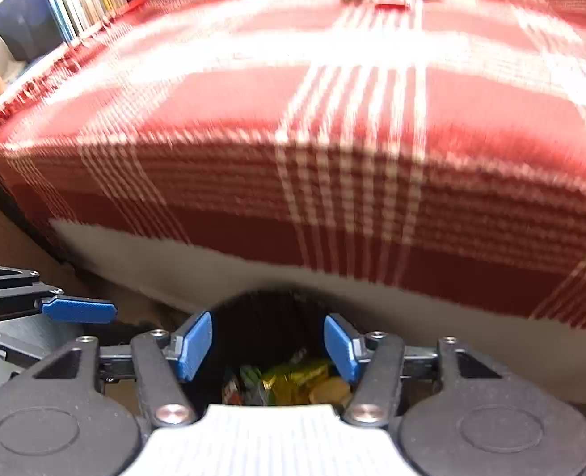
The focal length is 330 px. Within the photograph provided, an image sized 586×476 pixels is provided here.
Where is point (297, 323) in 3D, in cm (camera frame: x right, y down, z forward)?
(0.7, 12.0, 46.0)

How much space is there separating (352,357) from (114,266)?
83.1cm

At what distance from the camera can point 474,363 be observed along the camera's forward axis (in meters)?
0.075

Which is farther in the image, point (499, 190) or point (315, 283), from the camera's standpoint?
point (315, 283)

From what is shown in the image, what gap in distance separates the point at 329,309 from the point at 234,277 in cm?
17.7

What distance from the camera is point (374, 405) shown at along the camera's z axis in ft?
0.198

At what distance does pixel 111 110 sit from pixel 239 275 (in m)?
0.308

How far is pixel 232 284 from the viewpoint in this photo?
1.787ft

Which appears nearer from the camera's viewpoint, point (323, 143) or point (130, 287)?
point (323, 143)

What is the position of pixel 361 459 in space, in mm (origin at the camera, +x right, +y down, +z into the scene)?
(12, 36, 45)

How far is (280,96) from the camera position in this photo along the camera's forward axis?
0.215m

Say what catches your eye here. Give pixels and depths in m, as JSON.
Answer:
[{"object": "wrappers", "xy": [297, 377], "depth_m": 0.402}]

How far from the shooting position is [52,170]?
1.009ft

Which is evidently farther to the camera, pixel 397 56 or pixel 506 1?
pixel 506 1

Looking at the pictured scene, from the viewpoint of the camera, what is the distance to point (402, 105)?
0.181 meters

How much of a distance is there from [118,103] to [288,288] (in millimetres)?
325

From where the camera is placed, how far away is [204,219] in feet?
0.945

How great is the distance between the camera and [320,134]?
0.606ft
